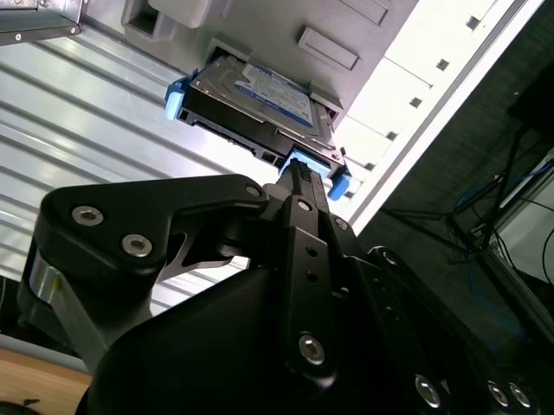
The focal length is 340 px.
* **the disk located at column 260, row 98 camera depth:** 22 cm
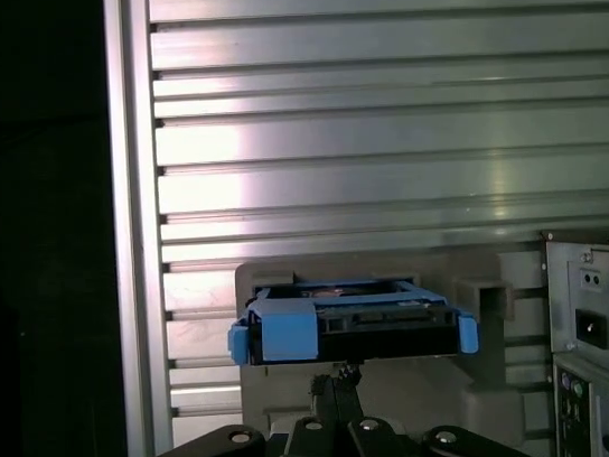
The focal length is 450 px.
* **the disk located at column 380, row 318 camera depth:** 21 cm
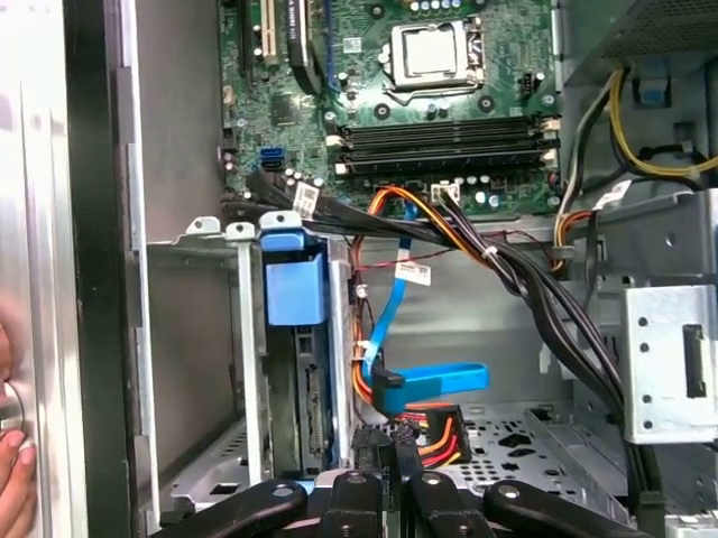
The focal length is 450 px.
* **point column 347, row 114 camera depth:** 33 cm
